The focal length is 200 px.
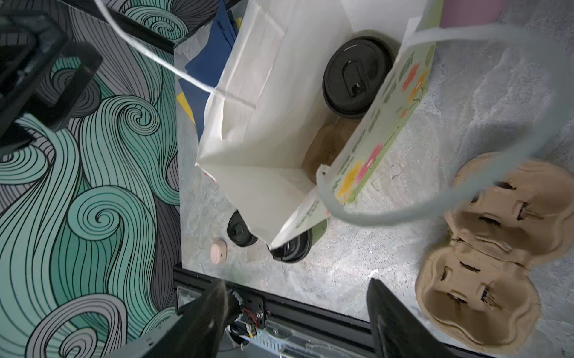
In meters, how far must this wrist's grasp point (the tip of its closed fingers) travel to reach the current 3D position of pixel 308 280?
0.372

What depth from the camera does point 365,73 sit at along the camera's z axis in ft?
0.766

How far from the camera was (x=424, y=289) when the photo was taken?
0.263m

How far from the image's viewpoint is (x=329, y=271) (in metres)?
0.406

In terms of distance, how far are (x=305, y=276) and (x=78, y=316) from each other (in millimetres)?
587

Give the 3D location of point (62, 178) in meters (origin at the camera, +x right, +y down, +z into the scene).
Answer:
(-0.579, 0.006, 0.502)

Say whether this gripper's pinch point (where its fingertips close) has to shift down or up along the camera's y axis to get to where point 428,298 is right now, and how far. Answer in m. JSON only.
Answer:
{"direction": "down", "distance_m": 0.103}

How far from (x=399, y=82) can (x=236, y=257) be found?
53.4 centimetres

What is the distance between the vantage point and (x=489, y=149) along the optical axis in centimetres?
28.3

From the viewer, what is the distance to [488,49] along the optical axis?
0.282 m

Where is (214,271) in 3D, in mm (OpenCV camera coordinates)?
(-236, 263, 591)

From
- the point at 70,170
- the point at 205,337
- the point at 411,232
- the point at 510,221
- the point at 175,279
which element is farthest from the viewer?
the point at 175,279

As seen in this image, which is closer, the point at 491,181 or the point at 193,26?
the point at 491,181

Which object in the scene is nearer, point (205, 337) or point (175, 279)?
point (205, 337)

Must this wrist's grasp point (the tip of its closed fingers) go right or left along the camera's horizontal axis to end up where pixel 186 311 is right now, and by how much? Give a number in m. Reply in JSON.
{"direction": "left", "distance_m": 0.037}

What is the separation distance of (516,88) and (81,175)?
2.957 ft

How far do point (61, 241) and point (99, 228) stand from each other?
0.070m

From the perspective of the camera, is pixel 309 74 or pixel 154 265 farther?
pixel 154 265

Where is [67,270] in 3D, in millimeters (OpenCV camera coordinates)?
(-564, 218, 498)

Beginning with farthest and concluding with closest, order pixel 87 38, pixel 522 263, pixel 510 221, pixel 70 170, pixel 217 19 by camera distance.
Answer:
pixel 87 38
pixel 70 170
pixel 217 19
pixel 510 221
pixel 522 263

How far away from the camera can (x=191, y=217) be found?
654mm

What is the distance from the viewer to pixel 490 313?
0.827 feet

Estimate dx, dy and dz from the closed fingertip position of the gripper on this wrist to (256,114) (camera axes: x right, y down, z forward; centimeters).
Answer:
(-4.1, -11.5, 12.7)

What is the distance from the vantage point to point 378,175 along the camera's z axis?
35.8 centimetres

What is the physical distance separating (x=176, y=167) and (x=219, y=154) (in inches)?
25.01

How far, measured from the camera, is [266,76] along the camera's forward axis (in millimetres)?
205

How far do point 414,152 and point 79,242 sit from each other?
79.7 cm
